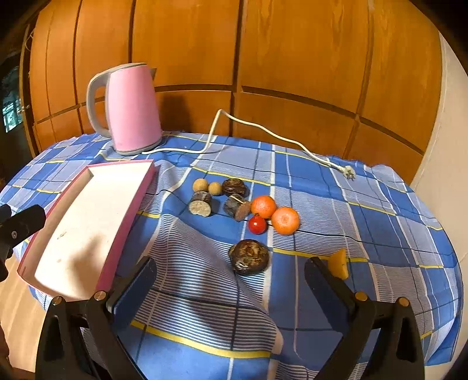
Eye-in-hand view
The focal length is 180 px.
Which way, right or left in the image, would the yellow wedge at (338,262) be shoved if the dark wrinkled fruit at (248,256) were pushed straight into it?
right
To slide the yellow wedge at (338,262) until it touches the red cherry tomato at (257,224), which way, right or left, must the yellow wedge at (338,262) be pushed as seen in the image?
left
